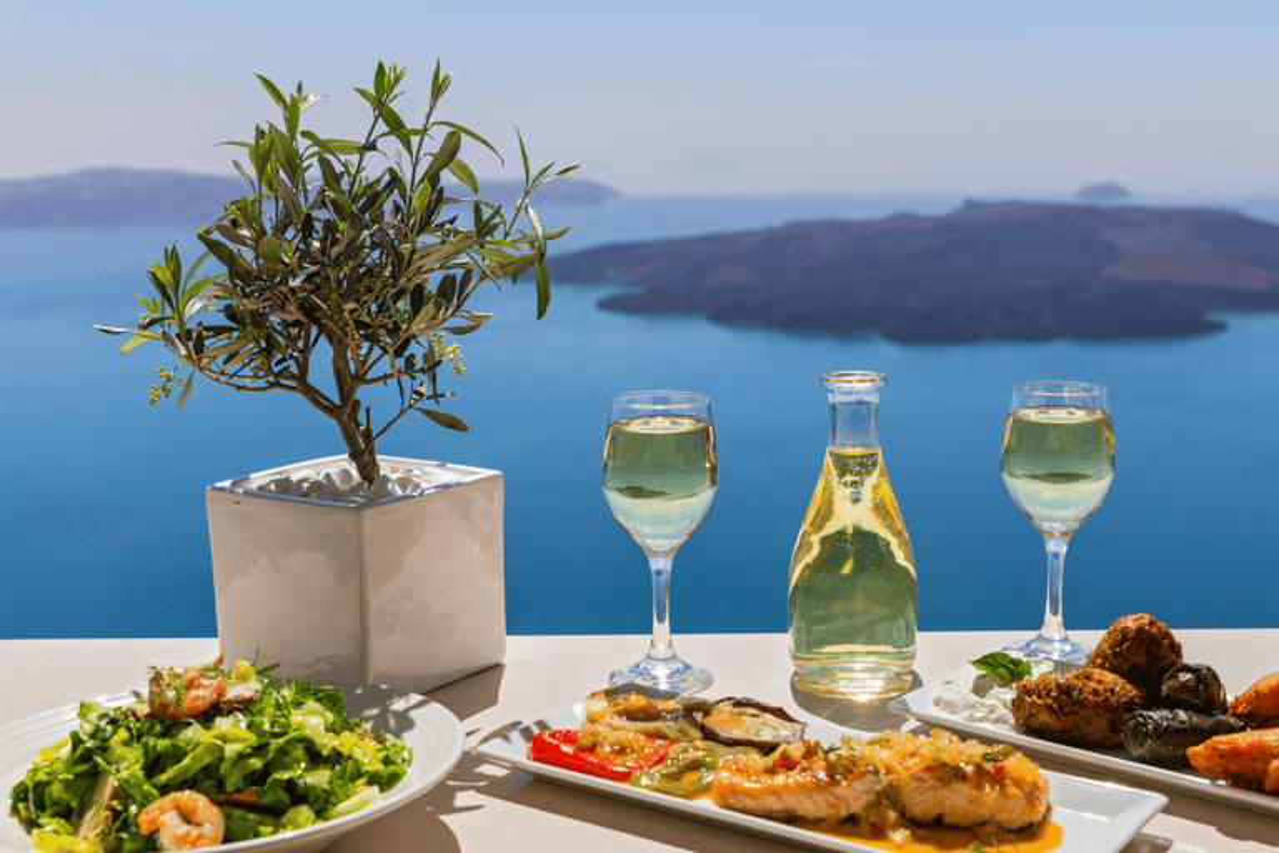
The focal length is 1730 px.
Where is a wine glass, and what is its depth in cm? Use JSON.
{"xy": [660, 508], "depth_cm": 105.0}
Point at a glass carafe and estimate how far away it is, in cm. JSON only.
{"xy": [851, 560], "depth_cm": 106.7}
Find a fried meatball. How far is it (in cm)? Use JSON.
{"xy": [1076, 707], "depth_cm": 95.8}
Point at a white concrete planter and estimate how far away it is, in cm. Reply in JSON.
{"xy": [362, 580], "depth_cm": 104.7}
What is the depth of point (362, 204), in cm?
107.5
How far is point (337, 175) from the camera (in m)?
1.080
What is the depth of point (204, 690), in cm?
90.6
